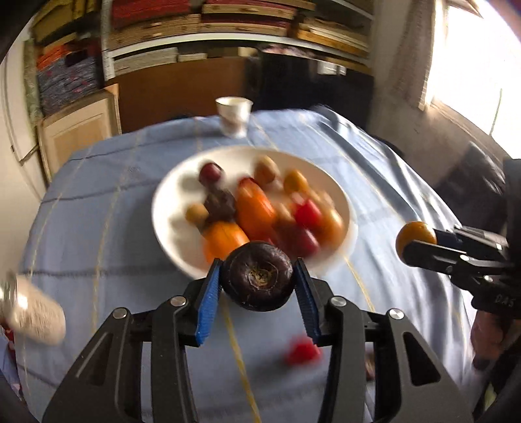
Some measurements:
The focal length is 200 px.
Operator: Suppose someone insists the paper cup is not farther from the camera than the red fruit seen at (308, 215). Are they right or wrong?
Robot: wrong
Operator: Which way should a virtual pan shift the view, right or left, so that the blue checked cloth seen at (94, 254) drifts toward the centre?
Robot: left
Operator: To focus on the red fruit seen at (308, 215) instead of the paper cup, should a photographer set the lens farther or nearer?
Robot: nearer
